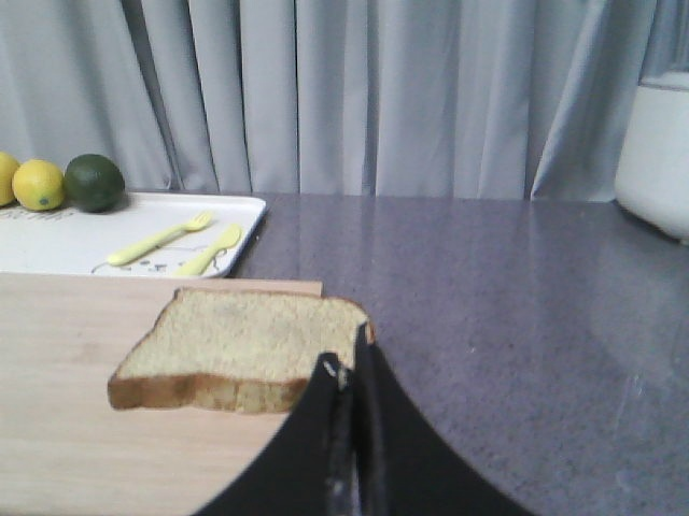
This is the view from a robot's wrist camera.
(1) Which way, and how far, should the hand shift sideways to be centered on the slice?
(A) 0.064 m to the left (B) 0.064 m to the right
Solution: A
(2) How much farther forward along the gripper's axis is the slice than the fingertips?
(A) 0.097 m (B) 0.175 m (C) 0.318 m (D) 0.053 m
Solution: B
